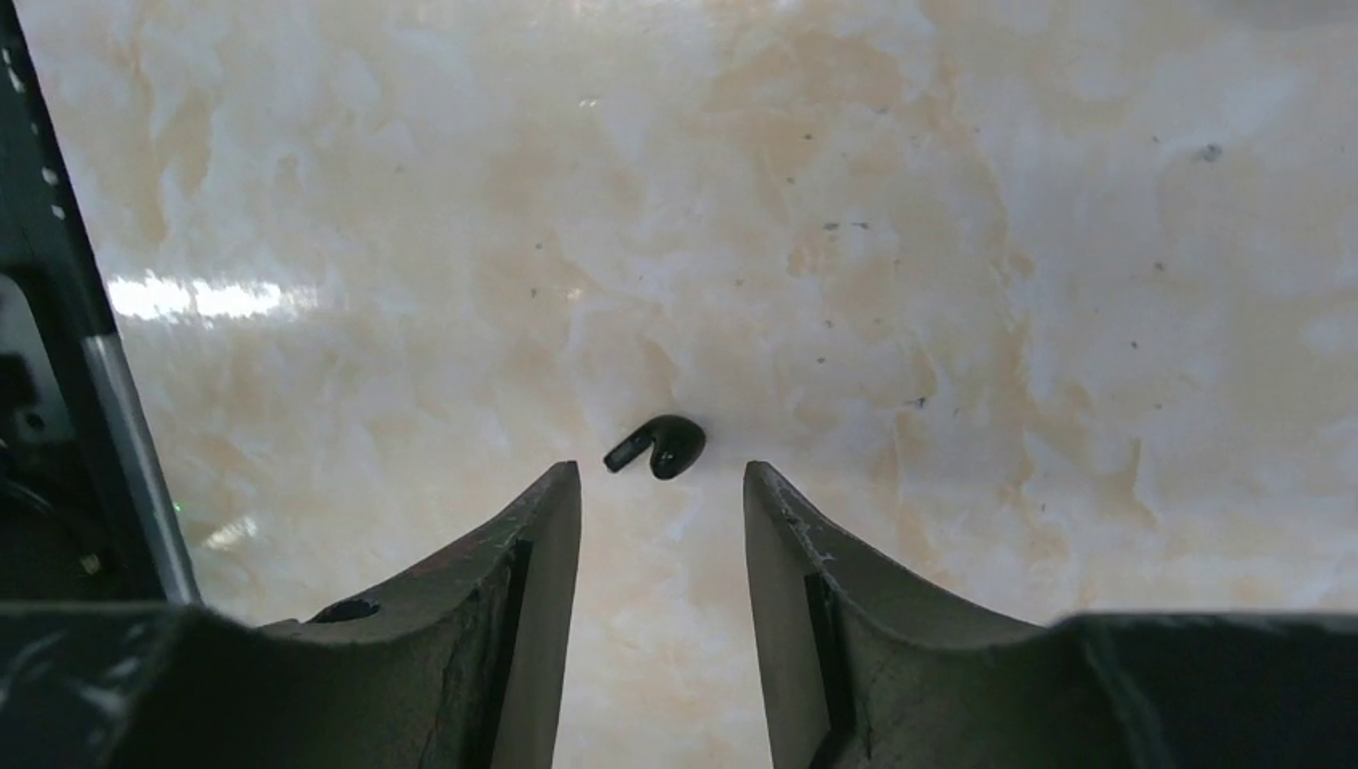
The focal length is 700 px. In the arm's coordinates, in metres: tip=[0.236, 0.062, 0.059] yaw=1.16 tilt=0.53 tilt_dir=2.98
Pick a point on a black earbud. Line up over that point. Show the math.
Black earbud: pixel (671, 431)
Where the gripper would land: (688, 402)
Offset right in the picture ~ -0.004 m
Offset up in the picture ~ -0.008 m
Picture right, in the arm's axes = (cos(yaw), sin(yaw)) = (cos(1.16), sin(1.16)) = (0.399, 0.917)
Picture up, in the arm's axes = (-sin(yaw), cos(yaw)) = (-0.917, 0.399)
Move = offset right * picture right + offset up * picture up = -0.004 * (0.399, 0.917) + (-0.008) * (-0.917, 0.399) = (0.006, -0.007) m
New position = tip + move = (0.236, 0.062) + (0.006, -0.007) = (0.242, 0.055) m
Length of the move = sqrt(0.006**2 + (-0.007)**2) = 0.009 m
Lined up before moving (within 0.02 m)? 0.009 < 0.02, so yes
